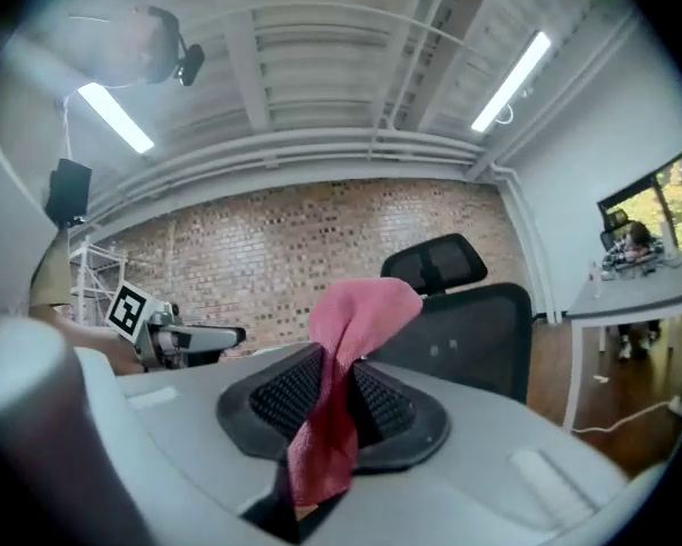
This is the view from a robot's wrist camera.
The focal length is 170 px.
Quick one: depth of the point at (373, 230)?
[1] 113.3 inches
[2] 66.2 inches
[2] 66.2 inches
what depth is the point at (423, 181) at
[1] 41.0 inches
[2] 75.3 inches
[2] 75.3 inches
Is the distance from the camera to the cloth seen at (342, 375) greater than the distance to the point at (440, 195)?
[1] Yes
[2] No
[2] No
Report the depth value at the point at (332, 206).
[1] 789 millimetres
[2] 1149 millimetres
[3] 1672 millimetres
[3] 1672 millimetres
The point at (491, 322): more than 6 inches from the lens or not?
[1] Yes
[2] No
[1] Yes
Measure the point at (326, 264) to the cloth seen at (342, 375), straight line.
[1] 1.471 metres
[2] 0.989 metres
[1] 1.471 metres
